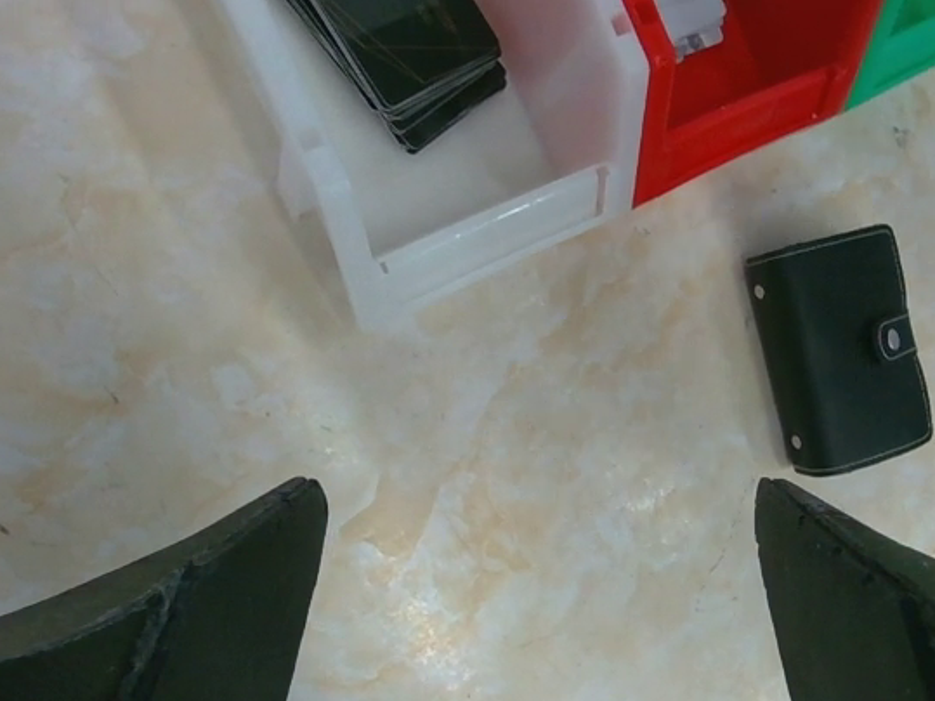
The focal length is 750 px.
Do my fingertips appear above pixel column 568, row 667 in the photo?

yes

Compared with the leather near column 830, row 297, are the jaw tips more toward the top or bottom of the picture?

bottom

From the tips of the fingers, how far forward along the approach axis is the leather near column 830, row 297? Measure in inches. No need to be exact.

7

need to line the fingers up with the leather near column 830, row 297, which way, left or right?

right

